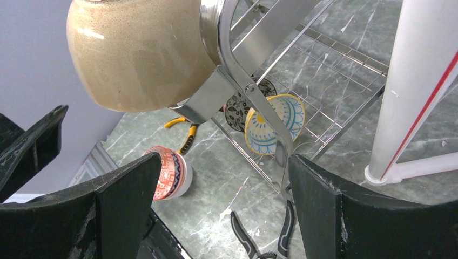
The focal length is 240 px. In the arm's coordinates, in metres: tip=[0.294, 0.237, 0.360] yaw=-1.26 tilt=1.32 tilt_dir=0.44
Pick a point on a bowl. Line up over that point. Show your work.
Bowl: pixel (287, 104)
Spot straight below the gripper: (317, 206)
Offset right in the picture: about -0.015 m
Offset up in the picture: about 0.172 m
Picture right, in the arm's axes = (cos(yaw), sin(yaw)) = (cos(-1.26), sin(-1.26)) = (0.306, -0.952)
Picture up, in the arm's axes = (-sin(yaw), cos(yaw)) = (0.952, 0.306)
Move = offset right * picture right + offset up * picture up = -0.015 * (0.306, -0.952) + 0.172 * (0.952, 0.306) = (0.159, 0.067) m
New position = tip + move = (0.294, 0.237) + (0.159, 0.067) = (0.453, 0.304) m
Distance to move = sqrt(0.159^2 + 0.067^2) = 0.173 m
Lined up before the move (within 0.02 m)? 0.173 >= 0.02, so no
